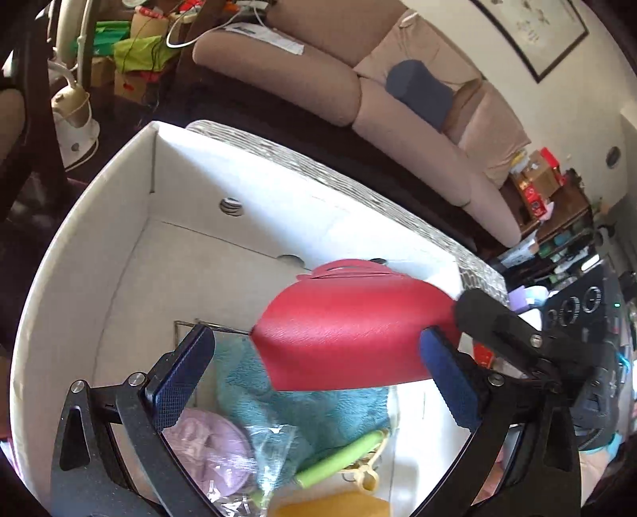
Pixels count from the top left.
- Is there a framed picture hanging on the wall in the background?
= Yes, there is.
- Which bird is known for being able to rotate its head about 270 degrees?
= The owl can turn its head about 270 degrees.
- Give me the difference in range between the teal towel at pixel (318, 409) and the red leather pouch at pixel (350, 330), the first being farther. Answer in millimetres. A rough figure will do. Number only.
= 63
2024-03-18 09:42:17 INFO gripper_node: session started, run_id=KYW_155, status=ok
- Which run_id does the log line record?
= KYW_155
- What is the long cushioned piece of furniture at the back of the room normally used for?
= It is normally used for sitting or lounging on.
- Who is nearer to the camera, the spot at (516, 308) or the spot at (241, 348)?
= spot at (241, 348)
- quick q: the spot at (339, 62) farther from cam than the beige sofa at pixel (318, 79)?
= Yep.
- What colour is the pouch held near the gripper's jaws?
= Red
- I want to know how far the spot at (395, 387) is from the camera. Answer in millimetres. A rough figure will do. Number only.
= 219
